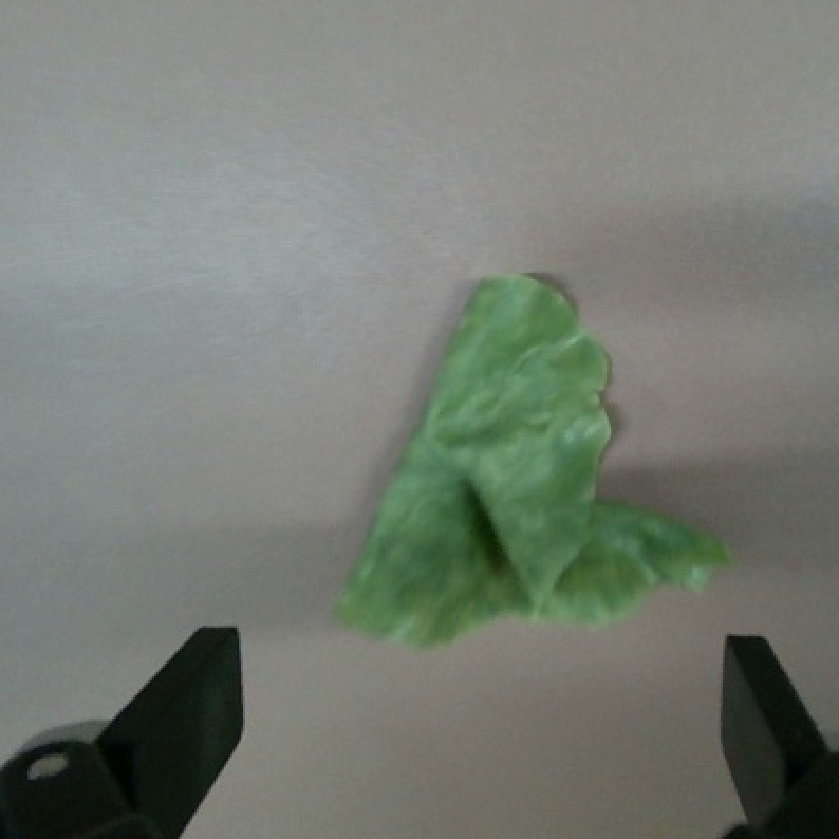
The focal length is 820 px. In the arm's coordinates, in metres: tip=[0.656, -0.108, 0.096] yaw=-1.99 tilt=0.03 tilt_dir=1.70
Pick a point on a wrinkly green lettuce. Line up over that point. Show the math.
Wrinkly green lettuce: pixel (512, 482)
Where the gripper would land: (506, 553)
Offset right in the picture ≈ 0.002 m
Offset up in the picture ≈ 0.020 m
Picture right, in the arm's axes = (cos(yaw), sin(yaw)) = (cos(-1.99), sin(-1.99)) = (-0.407, -0.913)
Picture up, in the arm's axes = (-sin(yaw), cos(yaw)) = (0.913, -0.407)
Move = offset right × picture right + offset up × picture up = 0.002 × (-0.407, -0.913) + 0.020 × (0.913, -0.407) = (0.017, -0.010) m
Goal = tip + move = (0.656, -0.108) + (0.017, -0.010) = (0.673, -0.118) m
Distance to move = √(0.017² + (-0.010)²) = 0.01972 m
Lined up before the move (within 0.02 m)? 0.01972 < 0.02, so yes
